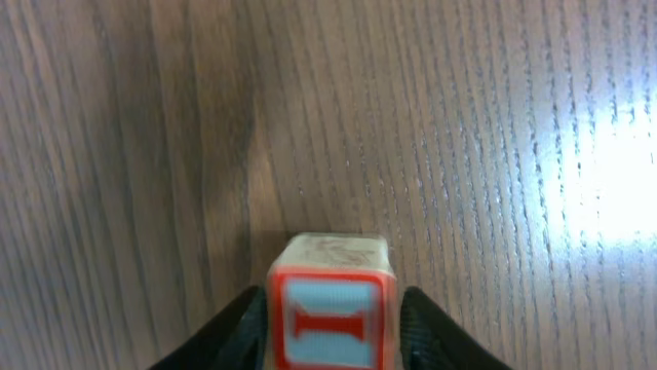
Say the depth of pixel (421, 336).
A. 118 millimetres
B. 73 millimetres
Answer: B. 73 millimetres
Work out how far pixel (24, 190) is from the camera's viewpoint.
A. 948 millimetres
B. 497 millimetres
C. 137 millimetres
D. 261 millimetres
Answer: C. 137 millimetres
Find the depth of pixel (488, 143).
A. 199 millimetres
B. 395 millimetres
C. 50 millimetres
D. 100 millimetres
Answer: D. 100 millimetres
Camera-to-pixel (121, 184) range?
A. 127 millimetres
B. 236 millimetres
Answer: A. 127 millimetres
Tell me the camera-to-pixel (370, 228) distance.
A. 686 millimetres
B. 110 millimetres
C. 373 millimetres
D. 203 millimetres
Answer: B. 110 millimetres
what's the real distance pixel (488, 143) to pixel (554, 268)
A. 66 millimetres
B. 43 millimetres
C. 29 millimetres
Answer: B. 43 millimetres
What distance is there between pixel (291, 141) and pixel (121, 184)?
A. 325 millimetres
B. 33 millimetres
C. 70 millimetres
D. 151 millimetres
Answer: C. 70 millimetres
